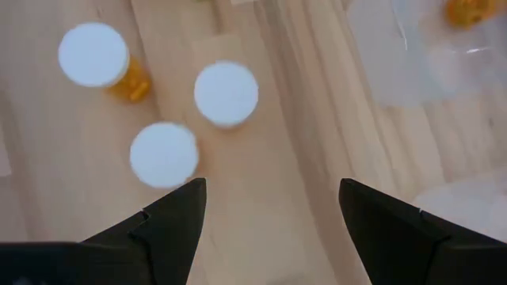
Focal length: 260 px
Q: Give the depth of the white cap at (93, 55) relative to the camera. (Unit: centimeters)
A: The white cap at (93, 55) sits about 17.6 centimeters away.
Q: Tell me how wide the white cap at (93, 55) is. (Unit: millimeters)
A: Best guess: 45 millimeters.
